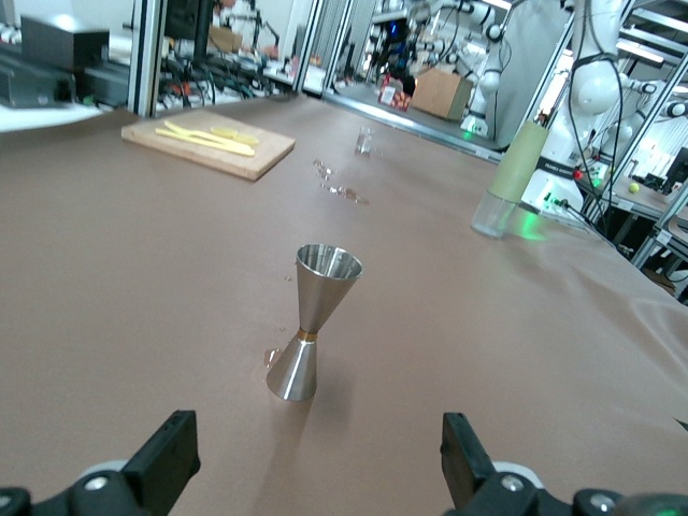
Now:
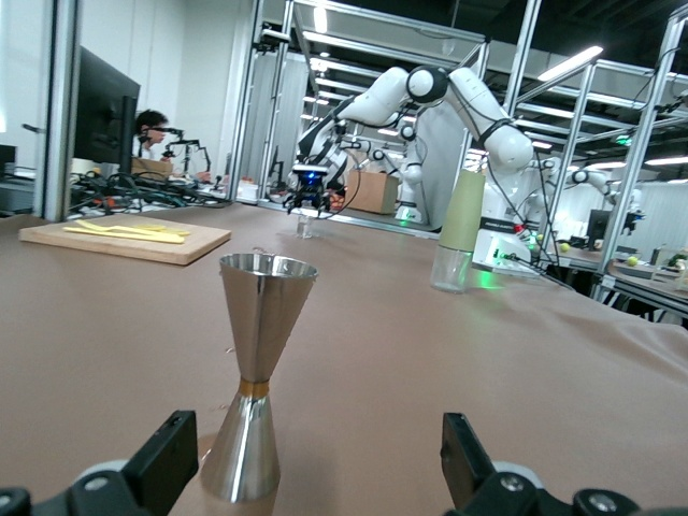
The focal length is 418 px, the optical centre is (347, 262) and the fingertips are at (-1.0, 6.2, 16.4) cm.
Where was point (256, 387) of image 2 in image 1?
[309, 335]
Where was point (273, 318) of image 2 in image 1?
[327, 301]
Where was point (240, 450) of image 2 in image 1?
[293, 371]
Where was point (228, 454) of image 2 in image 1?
[285, 370]
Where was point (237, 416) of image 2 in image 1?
[293, 349]
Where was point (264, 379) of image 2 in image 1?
[315, 331]
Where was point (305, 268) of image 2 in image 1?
[353, 265]
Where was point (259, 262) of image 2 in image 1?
[322, 253]
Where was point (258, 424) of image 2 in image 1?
[307, 357]
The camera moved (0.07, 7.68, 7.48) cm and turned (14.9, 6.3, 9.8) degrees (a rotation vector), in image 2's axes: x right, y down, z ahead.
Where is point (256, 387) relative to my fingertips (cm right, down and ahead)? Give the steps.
Match in image 1: (309, 335)
Lens distortion: small
Corrected for the turn = (309, 335) rotated by (-14.9, -6.3, -9.8) degrees = (281, 467)
Disparity in y = 467 - 387 = 80 px
Pixels from centre = 467 - 262 = 205 px
Depth = (focal length * move down - pixels from centre * move ahead) / disparity = (418 * 7.68 - 205 * 7.48) / 80 = (3210.24 - 1533.4) / 80 = 1676.84 / 80 = 21.0 cm
Right of the camera = (x - centre x) * depth / focal length = (256 - 347) * 21.0 / 418 = -4.6 cm
Down from the camera = (y - centre y) * depth / focal length = (387 - 262) * 21.0 / 418 = 6.3 cm
Offset = (right, down, depth) - fingertips = (-4.6, 6.3, 21.0) - (-1.0, 6.2, 16.4) = (-3.6, 0.1, 4.6) cm
If I closed now, would that point be between the fingertips? no
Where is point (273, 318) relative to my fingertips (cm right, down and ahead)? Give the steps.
Match in image 1: (327, 301)
Lens distortion: small
Corrected for the turn = (327, 301) rotated by (-14.9, -6.3, -9.8) degrees = (295, 424)
Disparity in y = 424 - 318 = 106 px
Pixels from centre = 424 - 262 = 162 px
Depth = (focal length * move down - pixels from centre * move ahead) / disparity = (418 * 7.68 - 162 * 7.48) / 106 = (3210.24 - 1211.76) / 106 = 1998.48 / 106 = 18.9 cm
Right of the camera = (x - centre x) * depth / focal length = (273 - 347) * 18.9 / 418 = -3.3 cm
Down from the camera = (y - centre y) * depth / focal length = (318 - 262) * 18.9 / 418 = 2.5 cm
Offset = (right, down, depth) - fingertips = (-3.3, 2.5, 18.9) - (-1.0, 6.2, 16.4) = (-2.3, -3.7, 2.5) cm
If I closed now, would that point be between the fingertips? no
